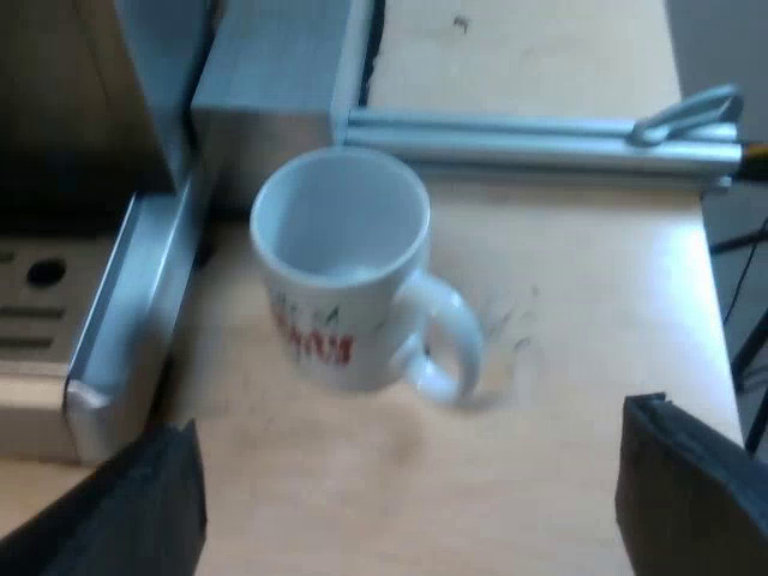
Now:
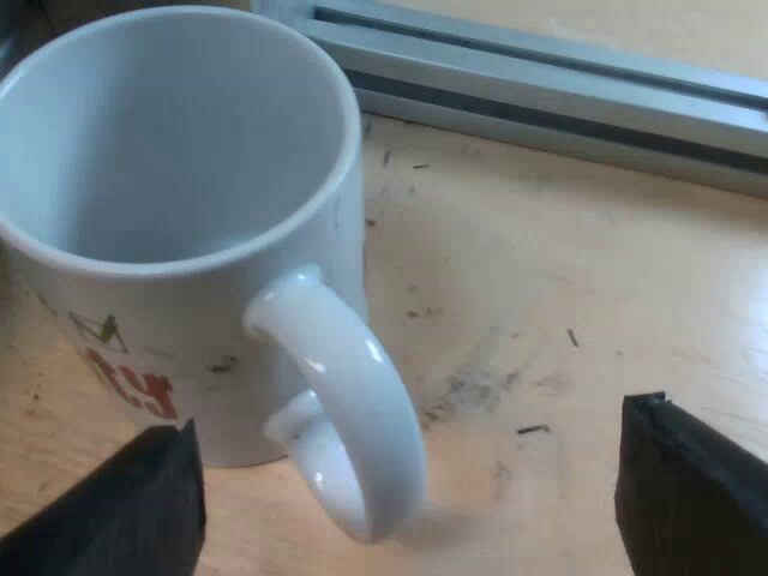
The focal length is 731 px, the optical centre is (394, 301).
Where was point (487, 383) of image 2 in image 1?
[493, 323]
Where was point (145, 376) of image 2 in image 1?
[341, 338]
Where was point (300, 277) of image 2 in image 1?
[416, 275]
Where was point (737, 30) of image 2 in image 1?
[604, 83]
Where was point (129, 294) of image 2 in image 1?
[347, 295]
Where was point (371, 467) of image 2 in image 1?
[464, 355]
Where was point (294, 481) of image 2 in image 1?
[403, 390]
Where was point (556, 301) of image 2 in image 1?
[523, 272]
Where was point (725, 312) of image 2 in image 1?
[617, 263]
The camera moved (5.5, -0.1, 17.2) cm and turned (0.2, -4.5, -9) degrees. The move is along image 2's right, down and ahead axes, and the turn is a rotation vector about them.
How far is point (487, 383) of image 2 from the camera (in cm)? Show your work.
Match in image 1: (493, 323)
Lens distortion: small
Without the rotation = (493, 323) rotated by (-0.2, 4.5, 9) degrees = (547, 346)
Disparity in x = 547 − 487 = 60 px
Pixels from centre = 547 − 394 = 153 px
Depth = (focal length × move right − pixels from centre × move ahead) ÷ disparity = (731 × 5.5 − 153 × 17.2) ÷ 60 = (4020.5 − 2631.6) ÷ 60 = 1388.9 ÷ 60 = 23.1 cm
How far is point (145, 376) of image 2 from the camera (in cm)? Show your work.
Match in image 1: (341, 338)
Lens distortion: small
Without the rotation = (341, 338) rotated by (-0.2, 4.5, 9) degrees = (393, 336)
Disparity in x = 393 − 145 = 248 px
Pixels from centre = 393 − 394 = -1 px
Depth = (focal length × move right − pixels from centre × move ahead) ÷ disparity = (731 × 5.5 − (-1) × 17.2) ÷ 248 = (4020.5 − (-17.2)) ÷ 248 = 4037.7 ÷ 248 = 16.3 cm
